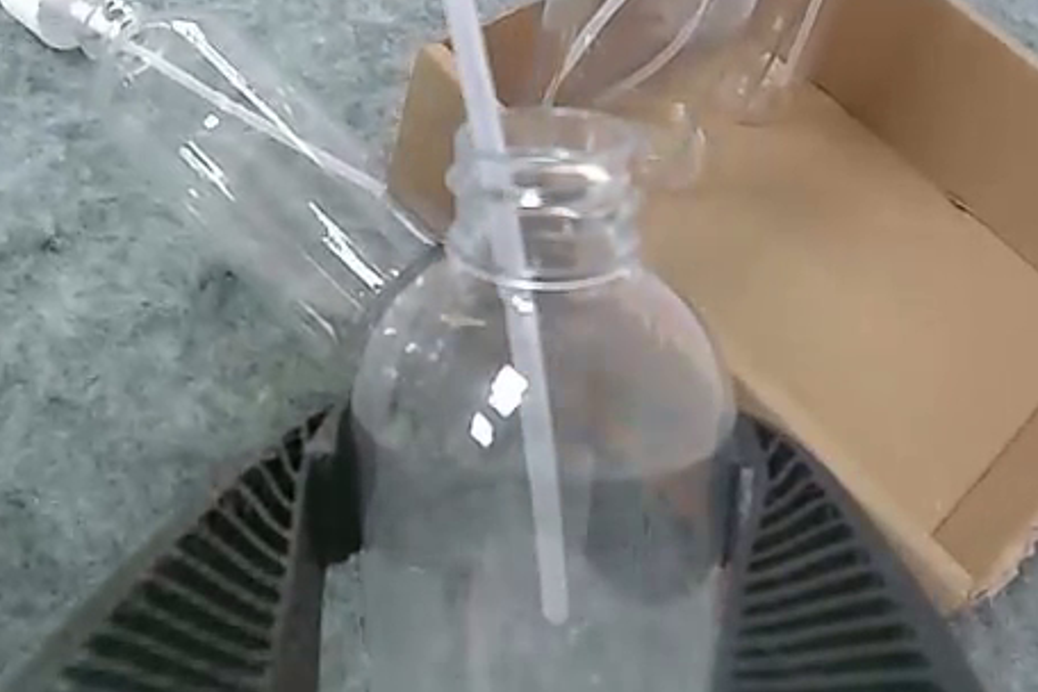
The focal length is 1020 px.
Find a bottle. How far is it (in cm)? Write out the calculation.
Position in the image: (488, 686)
Edges: (353, 440), (736, 440)
Apparent size = 736 - 353 = 383 px
True size ≈ 4.4 cm
Depth = focal length * true size / apparent size = 1020 * 4.4 / 383 = 11.7 cm
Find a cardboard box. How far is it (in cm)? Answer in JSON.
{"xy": [943, 269], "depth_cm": 29.9}
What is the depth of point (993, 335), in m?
0.29
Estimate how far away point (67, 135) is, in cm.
25.6
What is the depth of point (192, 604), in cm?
9.2
